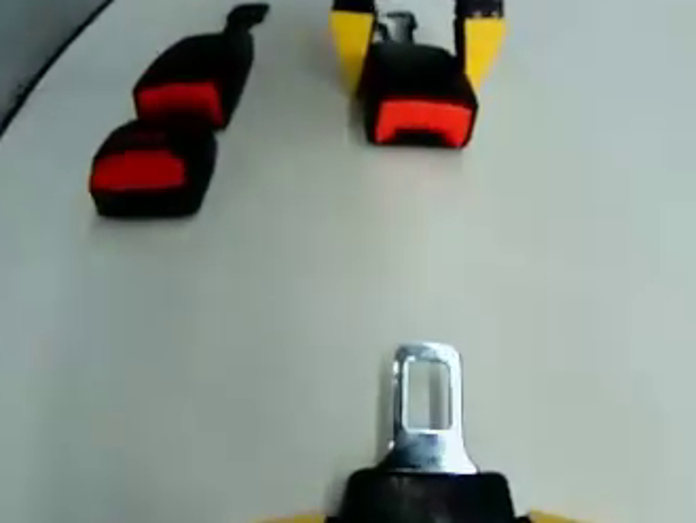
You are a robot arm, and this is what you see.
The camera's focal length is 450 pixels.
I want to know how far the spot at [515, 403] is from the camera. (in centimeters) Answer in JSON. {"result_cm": 14.5}
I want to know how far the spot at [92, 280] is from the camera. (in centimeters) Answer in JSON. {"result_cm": 16.8}
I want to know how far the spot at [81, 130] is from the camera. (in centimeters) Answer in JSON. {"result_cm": 22.3}
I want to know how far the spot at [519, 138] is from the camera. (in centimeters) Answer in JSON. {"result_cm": 22.5}
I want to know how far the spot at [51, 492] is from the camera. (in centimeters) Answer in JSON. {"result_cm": 12.1}
